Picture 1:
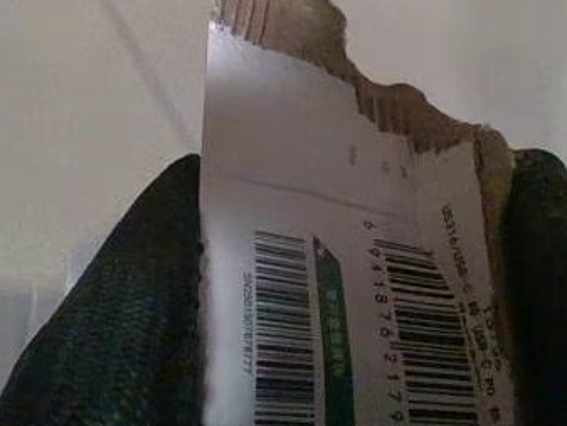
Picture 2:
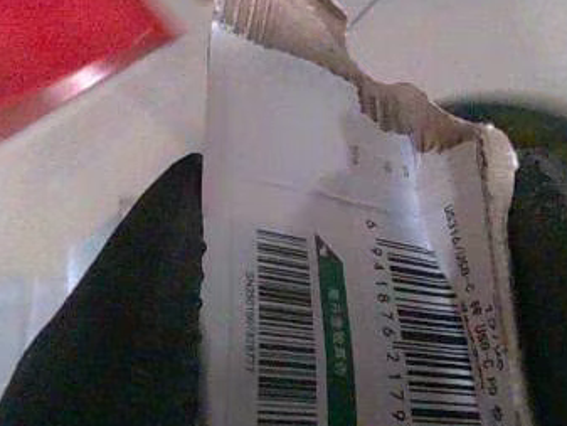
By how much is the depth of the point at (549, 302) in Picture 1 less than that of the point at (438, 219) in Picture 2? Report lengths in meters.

0.02

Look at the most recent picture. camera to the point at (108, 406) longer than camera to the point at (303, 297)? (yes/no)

No.

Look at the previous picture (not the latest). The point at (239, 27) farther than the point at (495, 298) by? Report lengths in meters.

0.02

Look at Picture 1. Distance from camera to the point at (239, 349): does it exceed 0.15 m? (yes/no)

No.

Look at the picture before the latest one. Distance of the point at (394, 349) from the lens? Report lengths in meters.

0.08

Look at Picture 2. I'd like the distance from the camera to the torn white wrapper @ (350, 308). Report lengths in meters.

0.09

